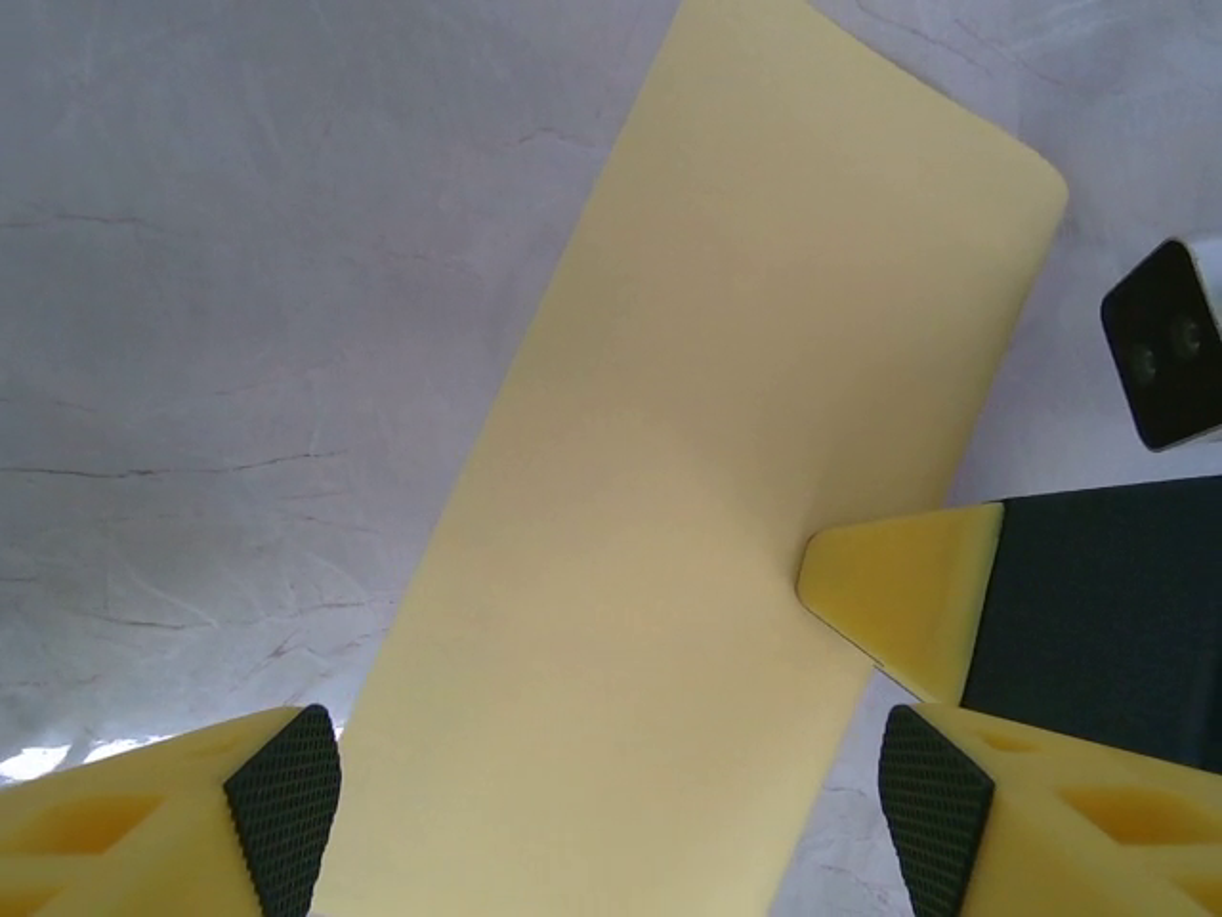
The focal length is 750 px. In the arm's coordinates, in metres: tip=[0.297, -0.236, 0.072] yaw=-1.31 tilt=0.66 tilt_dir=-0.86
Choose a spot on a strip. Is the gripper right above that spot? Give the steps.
Strip: at (707, 497)
Going straight down, the gripper lands at: (433, 612)
Gap right in the picture: about 0.064 m
Gap up in the picture: about 0.013 m
Picture right, in the arm's axes = (cos(yaw), sin(yaw)) = (cos(-1.31), sin(-1.31)) = (0.258, -0.966)
Picture up, in the arm's axes = (-sin(yaw), cos(yaw)) = (0.966, 0.258)
Move = gap right * picture right + gap up * picture up = 0.064 * (0.258, -0.966) + 0.013 * (0.966, 0.258) = (0.029, -0.058) m
Goal = tip + move = (0.297, -0.236) + (0.029, -0.058) = (0.326, -0.294) m
Distance to move = sqrt(0.029^2 + (-0.058)^2) = 0.065 m
Lined up (within 0.02 m)? 0.065 >= 0.02, so no
